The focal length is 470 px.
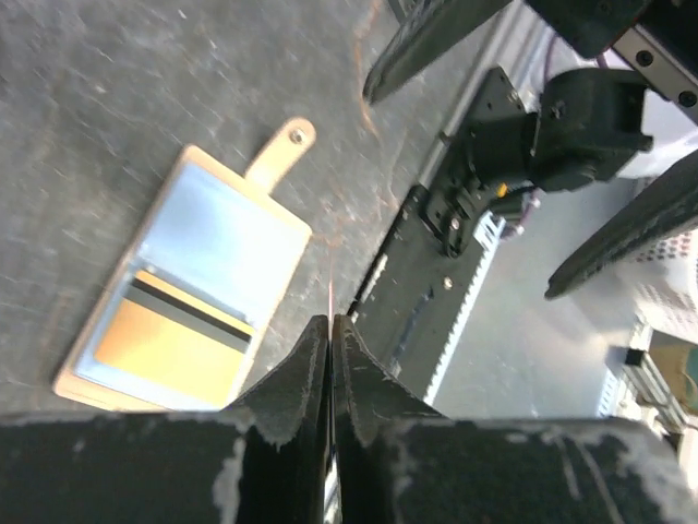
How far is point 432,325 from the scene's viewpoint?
0.435 metres

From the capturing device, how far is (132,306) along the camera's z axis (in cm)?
26.0

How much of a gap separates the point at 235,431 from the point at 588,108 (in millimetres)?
390

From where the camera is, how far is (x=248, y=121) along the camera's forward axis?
314 millimetres

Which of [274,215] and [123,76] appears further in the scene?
[274,215]

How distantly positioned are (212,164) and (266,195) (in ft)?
0.138

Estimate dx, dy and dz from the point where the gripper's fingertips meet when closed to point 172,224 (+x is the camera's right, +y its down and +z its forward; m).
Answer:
(-0.098, -0.041, 0.125)

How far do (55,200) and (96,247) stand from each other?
0.103 ft

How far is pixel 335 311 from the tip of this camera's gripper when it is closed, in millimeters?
217

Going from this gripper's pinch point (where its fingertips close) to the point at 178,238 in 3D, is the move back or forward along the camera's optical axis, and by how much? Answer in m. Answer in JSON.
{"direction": "forward", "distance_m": 0.127}

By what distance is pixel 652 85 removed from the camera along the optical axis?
0.549ft

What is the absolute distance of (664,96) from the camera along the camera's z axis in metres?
0.168

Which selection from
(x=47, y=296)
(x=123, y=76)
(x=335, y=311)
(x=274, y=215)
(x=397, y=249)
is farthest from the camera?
(x=397, y=249)

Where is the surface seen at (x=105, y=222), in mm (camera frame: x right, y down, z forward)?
(-136, -22, 258)

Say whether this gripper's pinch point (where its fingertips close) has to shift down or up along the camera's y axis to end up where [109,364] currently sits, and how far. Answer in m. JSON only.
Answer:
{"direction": "down", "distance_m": 0.036}

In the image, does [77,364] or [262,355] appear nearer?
[77,364]

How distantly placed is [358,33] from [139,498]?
0.399 metres

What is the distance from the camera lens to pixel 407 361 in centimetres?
41.4

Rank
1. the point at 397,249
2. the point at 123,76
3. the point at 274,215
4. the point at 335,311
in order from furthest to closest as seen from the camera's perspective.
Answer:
the point at 397,249
the point at 335,311
the point at 274,215
the point at 123,76

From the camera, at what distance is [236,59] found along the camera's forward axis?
0.307 meters

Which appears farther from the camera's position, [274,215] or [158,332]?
[274,215]

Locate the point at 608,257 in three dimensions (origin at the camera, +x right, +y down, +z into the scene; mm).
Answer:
(73, -1, 134)

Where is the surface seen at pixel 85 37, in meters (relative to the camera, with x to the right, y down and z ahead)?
(-0.143, -0.121, 0.249)

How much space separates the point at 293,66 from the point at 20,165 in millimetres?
189

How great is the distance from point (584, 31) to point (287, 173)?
21.1cm

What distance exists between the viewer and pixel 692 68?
0.159 m

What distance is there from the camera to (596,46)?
0.550 ft
